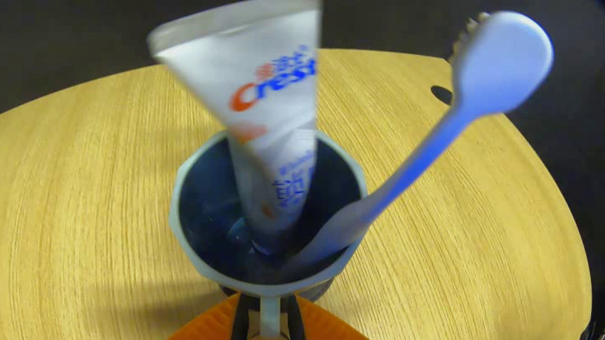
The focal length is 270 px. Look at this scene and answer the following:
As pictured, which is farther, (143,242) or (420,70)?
(420,70)

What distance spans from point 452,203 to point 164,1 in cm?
44.7

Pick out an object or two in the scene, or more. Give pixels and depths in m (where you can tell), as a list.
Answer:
- toothbrush (478, 96)
- cup (195, 212)
- toothpaste (262, 104)
- table (62, 228): 0.188 m

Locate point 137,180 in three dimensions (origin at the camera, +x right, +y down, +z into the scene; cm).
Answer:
(-16.6, 1.0, 23.4)

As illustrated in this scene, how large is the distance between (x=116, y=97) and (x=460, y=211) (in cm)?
47.1

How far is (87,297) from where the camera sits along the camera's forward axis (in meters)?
0.153

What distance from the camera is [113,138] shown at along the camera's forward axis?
262 millimetres

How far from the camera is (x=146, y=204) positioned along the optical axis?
0.219 m

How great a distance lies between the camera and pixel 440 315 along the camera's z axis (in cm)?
18.6

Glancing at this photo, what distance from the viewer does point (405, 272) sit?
21.0 cm

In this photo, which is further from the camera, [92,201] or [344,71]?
[344,71]

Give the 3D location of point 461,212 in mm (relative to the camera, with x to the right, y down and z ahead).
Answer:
(176, 48, 251)

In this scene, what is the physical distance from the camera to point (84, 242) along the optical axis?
7.25 inches

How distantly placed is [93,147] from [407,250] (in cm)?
37.3

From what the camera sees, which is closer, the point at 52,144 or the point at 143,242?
the point at 143,242

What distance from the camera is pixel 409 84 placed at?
1.254 feet

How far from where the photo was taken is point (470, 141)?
32.2 centimetres

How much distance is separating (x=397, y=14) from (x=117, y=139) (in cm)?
46.7
